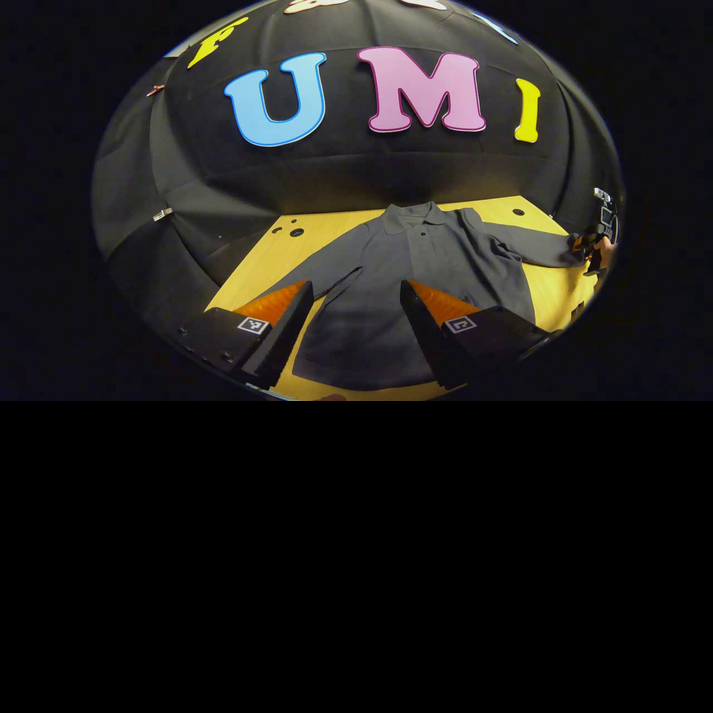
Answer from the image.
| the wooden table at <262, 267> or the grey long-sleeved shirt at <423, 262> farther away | wooden table |
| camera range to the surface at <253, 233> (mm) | 686 |
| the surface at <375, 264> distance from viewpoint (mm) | 387 |
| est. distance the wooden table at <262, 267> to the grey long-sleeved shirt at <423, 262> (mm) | 432 |
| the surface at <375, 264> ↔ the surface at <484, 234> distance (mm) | 288 |
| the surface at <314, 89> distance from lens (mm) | 378 |
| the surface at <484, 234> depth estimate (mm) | 359 |
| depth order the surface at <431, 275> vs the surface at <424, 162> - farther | surface at <424, 162> |
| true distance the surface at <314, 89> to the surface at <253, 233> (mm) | 676 |
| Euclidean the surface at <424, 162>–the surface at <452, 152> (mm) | 94 |
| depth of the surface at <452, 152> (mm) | 457 |
